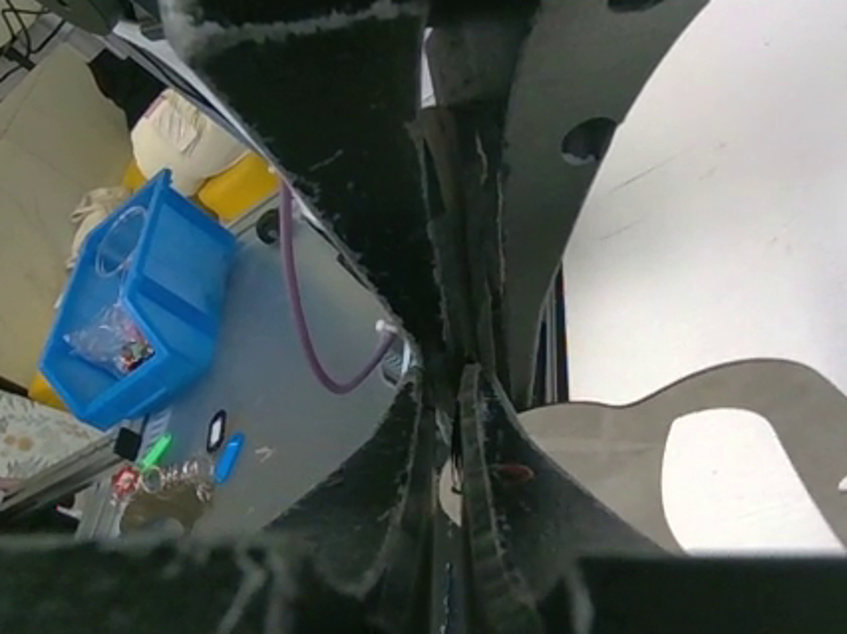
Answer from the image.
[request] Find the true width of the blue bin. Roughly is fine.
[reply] 24 cm.
